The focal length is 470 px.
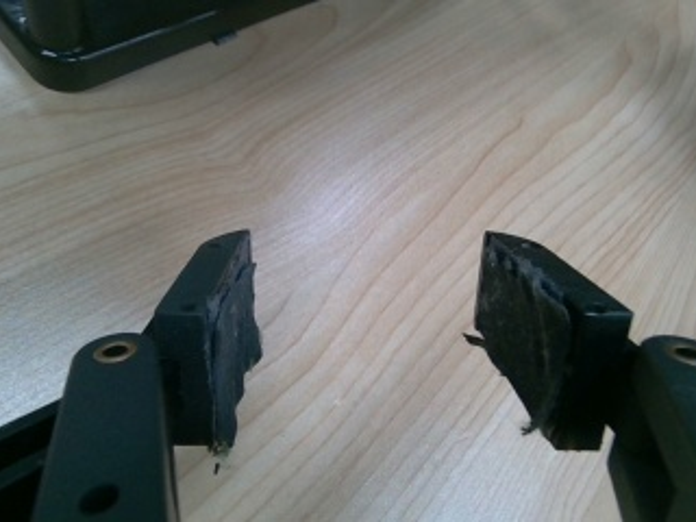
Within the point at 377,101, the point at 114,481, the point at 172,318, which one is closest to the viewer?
the point at 114,481

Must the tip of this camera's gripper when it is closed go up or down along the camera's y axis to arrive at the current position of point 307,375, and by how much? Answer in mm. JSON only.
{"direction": "down", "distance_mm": 33}

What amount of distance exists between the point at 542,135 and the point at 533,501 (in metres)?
0.166

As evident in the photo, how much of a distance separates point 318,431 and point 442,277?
0.243ft

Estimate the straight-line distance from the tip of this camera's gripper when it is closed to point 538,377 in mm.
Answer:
46

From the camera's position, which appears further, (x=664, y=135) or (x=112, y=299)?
(x=664, y=135)

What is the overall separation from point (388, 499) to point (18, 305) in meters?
0.117

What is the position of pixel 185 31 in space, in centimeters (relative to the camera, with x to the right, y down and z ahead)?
(-5.9, -8.3, 16.7)

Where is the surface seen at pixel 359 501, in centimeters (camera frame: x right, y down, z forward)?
(0.3, 6.9, 13.6)

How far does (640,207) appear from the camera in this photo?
0.804 ft

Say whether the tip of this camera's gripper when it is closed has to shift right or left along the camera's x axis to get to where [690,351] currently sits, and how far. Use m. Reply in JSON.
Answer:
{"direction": "right", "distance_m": 0.045}

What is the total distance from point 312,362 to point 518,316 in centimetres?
7.6

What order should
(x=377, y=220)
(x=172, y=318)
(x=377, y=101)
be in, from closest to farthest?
(x=172, y=318)
(x=377, y=220)
(x=377, y=101)

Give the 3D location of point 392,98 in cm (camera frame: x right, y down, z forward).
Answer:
(1.9, -7.1, 20.7)

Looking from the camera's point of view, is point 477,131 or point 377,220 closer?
point 377,220

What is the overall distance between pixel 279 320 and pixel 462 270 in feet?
0.250

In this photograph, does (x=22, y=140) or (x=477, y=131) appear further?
(x=477, y=131)

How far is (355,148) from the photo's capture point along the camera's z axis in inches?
7.38

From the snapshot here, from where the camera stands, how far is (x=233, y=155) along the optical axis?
0.164 m

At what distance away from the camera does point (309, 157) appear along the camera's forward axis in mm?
177

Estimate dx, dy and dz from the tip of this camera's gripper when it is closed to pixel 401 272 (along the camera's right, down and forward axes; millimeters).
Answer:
(16, 2, 60)

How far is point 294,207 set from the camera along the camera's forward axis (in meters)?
0.166

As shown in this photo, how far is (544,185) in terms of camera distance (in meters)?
0.223

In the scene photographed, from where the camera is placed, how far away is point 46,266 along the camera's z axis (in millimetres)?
127

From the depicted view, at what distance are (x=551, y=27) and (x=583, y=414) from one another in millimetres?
275

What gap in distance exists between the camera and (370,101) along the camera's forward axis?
20.1 cm

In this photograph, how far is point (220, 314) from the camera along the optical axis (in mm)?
75
